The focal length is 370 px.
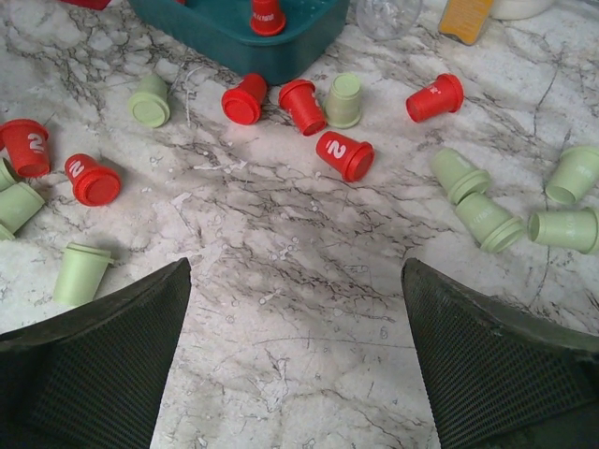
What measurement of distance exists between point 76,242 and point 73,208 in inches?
1.31

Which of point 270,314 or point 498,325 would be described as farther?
point 270,314

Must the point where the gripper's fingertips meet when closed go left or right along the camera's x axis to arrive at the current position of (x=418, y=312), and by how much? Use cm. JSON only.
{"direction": "right", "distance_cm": 4.6}

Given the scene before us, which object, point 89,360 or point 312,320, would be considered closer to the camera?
point 89,360

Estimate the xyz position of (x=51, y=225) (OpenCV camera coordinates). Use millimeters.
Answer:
(-209, -1, 305)

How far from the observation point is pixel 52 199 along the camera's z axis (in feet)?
1.035

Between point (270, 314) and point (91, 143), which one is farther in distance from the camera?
point (91, 143)

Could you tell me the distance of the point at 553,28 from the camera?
39.4cm

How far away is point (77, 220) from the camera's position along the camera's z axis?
30.7 centimetres

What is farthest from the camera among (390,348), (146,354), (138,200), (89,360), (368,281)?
(138,200)

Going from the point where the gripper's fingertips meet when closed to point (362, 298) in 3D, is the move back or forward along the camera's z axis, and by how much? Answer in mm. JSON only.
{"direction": "forward", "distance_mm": 130}

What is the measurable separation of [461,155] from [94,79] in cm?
36.1

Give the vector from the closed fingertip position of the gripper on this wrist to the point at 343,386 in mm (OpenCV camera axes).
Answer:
(35, 93, 106)

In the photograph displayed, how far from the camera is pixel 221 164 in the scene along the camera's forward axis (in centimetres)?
32.8

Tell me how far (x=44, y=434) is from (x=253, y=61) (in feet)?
1.045

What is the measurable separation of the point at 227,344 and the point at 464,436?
0.660 ft

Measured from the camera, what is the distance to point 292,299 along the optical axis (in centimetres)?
27.9

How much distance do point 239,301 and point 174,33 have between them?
0.922ft

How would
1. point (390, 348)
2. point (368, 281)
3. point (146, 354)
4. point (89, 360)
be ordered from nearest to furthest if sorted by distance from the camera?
point (89, 360), point (146, 354), point (390, 348), point (368, 281)

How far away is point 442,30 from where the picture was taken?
388 mm

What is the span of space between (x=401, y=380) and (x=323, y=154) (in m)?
0.185

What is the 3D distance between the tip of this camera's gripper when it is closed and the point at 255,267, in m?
0.145

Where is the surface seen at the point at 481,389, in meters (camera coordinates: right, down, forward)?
(0.041, 0.037, 0.083)

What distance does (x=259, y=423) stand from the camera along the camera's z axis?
0.807 feet

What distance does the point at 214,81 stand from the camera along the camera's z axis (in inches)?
14.48

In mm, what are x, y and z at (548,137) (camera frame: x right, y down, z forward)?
(229, -83, 337)

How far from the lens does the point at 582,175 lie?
289mm
